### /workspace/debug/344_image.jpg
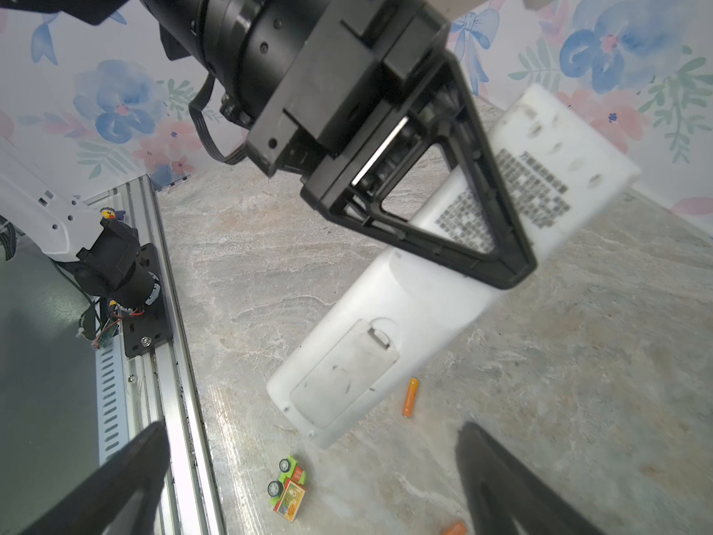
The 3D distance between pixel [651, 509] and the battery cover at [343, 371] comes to 14.7 in.
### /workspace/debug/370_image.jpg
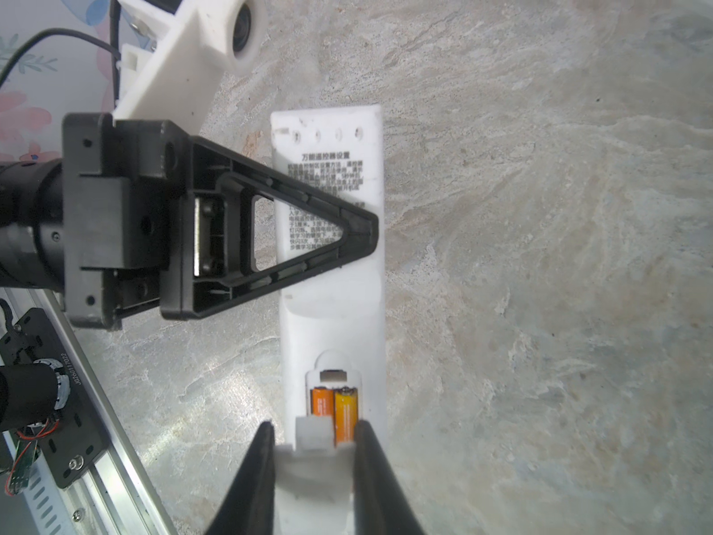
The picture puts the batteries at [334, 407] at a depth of 5.3 in.
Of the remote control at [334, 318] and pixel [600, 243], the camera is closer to the remote control at [334, 318].
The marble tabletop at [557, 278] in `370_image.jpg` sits 11.9 in from the camera.
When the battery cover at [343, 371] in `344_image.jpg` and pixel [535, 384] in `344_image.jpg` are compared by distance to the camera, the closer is the battery cover at [343, 371] in `344_image.jpg`.
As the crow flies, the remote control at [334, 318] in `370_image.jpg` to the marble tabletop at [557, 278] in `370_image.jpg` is 10.1 in.
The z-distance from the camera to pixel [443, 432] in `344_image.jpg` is 14.1 in.
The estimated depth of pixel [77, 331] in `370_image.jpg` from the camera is 12.8 in.
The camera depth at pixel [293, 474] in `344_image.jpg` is 12.3 in.
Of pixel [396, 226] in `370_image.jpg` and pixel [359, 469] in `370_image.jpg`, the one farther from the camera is pixel [396, 226] in `370_image.jpg`.
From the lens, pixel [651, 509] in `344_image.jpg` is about 12.9 in away.
